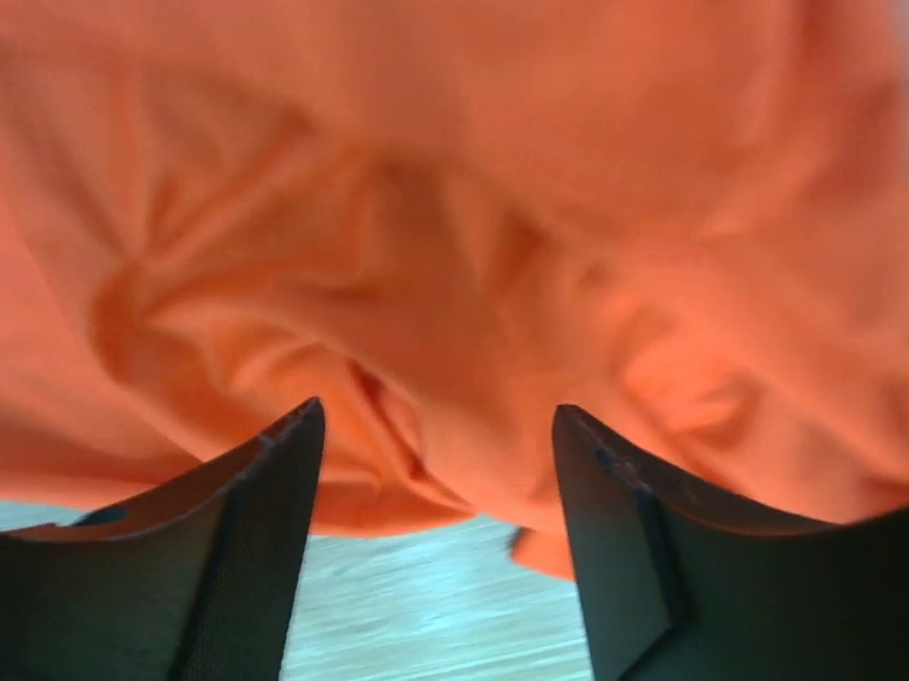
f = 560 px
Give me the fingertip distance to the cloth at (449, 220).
60 millimeters
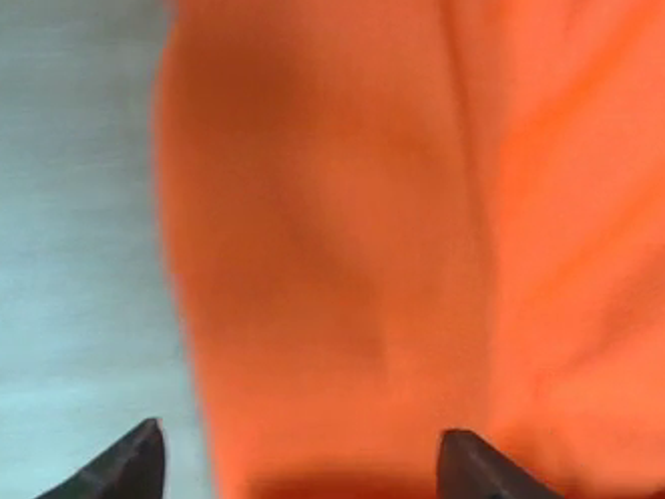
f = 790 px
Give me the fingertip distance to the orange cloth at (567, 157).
80 millimeters
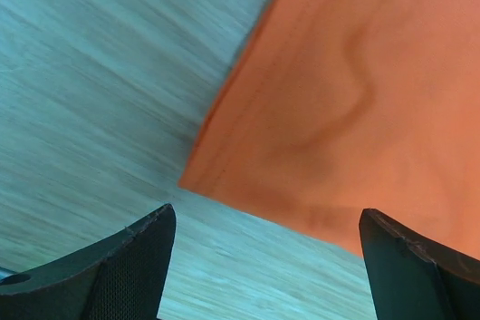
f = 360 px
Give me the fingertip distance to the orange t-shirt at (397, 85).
87 millimeters
